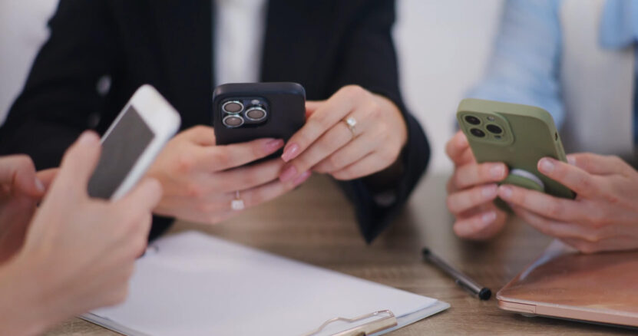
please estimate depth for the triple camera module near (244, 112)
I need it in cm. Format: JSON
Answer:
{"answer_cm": 74.5}
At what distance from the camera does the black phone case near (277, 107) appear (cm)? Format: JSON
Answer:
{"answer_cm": 74.9}
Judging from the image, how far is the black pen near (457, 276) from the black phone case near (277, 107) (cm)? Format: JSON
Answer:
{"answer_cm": 23.2}
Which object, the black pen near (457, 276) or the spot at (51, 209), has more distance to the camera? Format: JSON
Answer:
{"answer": "black pen near (457, 276)"}
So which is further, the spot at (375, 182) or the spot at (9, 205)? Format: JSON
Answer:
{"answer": "spot at (375, 182)"}
